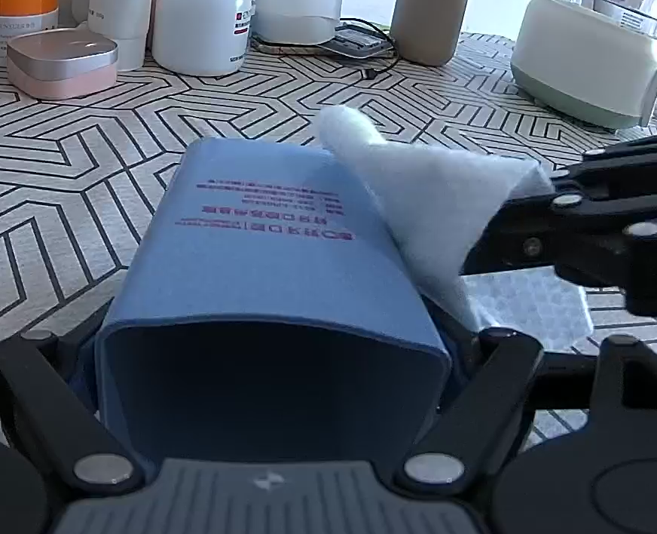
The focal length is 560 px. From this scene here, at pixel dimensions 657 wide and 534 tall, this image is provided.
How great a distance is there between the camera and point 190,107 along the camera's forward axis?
353 mm

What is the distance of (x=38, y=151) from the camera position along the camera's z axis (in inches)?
10.57

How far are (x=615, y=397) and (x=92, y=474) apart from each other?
74 millimetres

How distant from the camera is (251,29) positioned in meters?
0.480

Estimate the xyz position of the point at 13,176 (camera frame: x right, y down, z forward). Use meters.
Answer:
(-0.155, -0.041, 0.245)

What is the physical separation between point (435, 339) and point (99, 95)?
0.319 metres

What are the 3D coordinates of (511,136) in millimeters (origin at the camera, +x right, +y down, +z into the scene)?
(152, -102, 437)

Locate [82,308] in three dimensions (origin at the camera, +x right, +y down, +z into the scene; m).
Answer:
(-0.089, 0.017, 0.192)

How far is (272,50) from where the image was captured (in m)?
0.483

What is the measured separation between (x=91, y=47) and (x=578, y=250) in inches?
13.38

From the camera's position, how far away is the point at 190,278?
106 millimetres

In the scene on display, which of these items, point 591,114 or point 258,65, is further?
point 591,114

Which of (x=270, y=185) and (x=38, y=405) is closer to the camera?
(x=38, y=405)

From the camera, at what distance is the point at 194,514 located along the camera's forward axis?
57 mm

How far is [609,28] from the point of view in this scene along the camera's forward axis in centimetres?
45.5

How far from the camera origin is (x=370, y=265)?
0.127 metres

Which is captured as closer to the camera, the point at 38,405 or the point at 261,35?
the point at 38,405

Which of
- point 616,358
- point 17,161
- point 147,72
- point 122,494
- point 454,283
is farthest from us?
point 147,72

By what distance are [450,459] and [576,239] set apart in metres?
0.071

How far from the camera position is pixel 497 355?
9.5 centimetres

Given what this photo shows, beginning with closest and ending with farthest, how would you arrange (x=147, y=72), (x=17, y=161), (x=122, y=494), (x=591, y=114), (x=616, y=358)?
(x=122, y=494)
(x=616, y=358)
(x=17, y=161)
(x=147, y=72)
(x=591, y=114)

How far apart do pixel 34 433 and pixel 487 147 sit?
38.9cm

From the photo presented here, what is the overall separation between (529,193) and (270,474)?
9.8 cm
